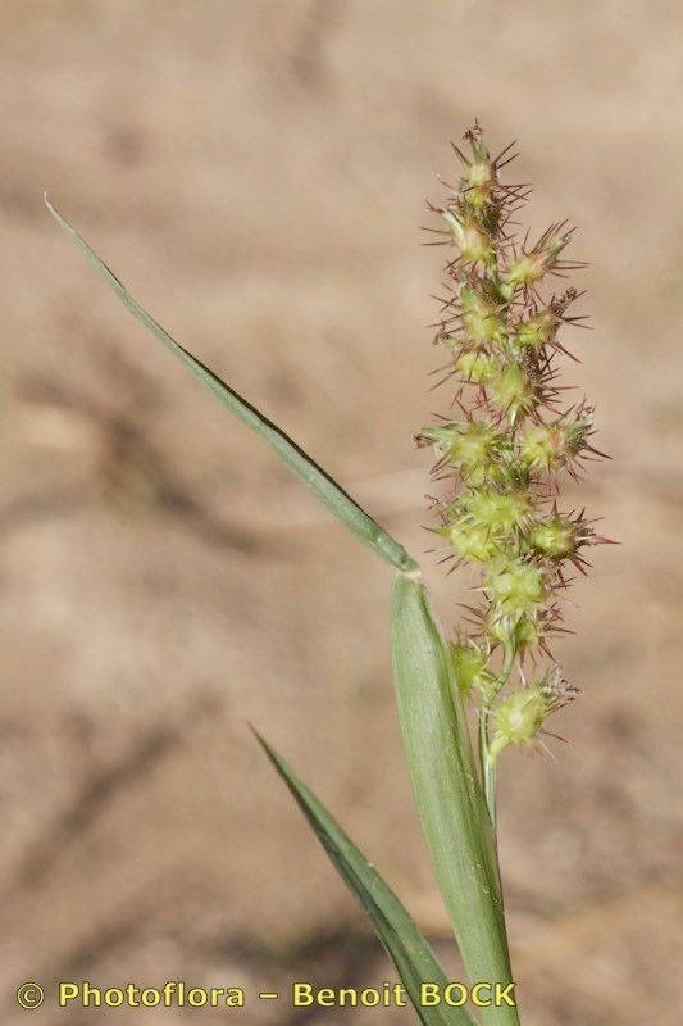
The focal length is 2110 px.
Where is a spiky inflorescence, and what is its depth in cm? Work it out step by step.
Location: (505, 443)
Endpoints: (479, 130), (520, 740)
Size in pixels = √((520 − 479)² + (740 − 130)²) = 611 px
Real size ≈ 6.2 cm
Distance from the camera = focal length × real size ÷ size in pixels = 2110 × 6.2 ÷ 611 = 21.4 cm
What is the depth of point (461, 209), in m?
0.211
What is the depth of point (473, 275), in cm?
21.0
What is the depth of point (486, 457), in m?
0.214
